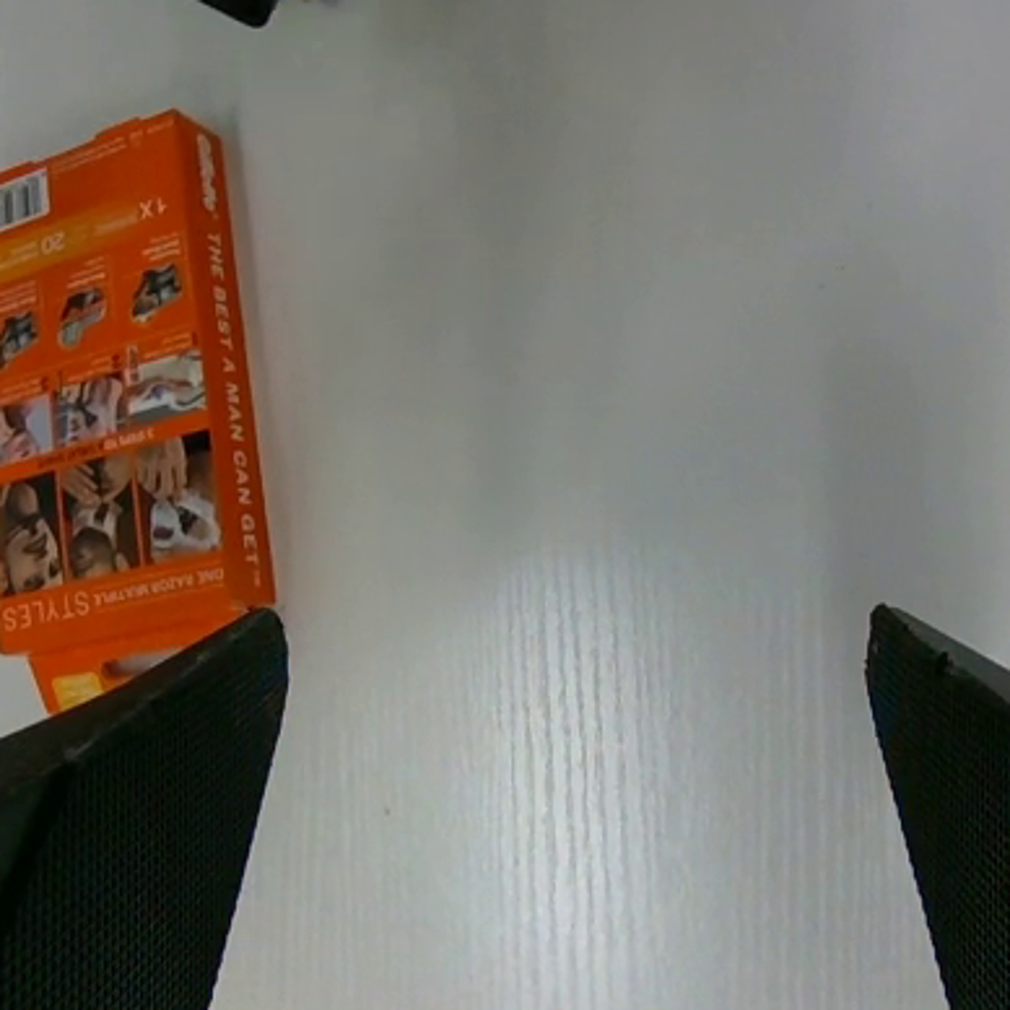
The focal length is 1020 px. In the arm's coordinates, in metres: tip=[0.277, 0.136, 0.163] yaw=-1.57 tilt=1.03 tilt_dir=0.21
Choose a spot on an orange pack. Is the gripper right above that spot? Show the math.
Orange pack: at (110, 338)
Going straight down, the gripper lands at: (747, 625)
Gap right in the image ≈ -0.210 m
Gap up in the image ≈ 0.097 m
Image right, in the arm's axes = (cos(yaw), sin(yaw)) = (cos(-1.57), sin(-1.57)) = (0.001, -1.000)
Image up, in the arm's axes = (-sin(yaw), cos(yaw)) = (1.000, 0.001)
Move = gap right · image right + gap up · image up = -0.210 · (0.001, -1.000) + 0.097 · (1.000, 0.001) = (0.097, 0.210) m
Goal = tip + move = (0.277, 0.136) + (0.097, 0.210) = (0.374, 0.346) m
Length of the move = √(0.097² + 0.210²) = 0.231 m
Lined up (within 0.02 m)? 0.231 ≥ 0.02, so no
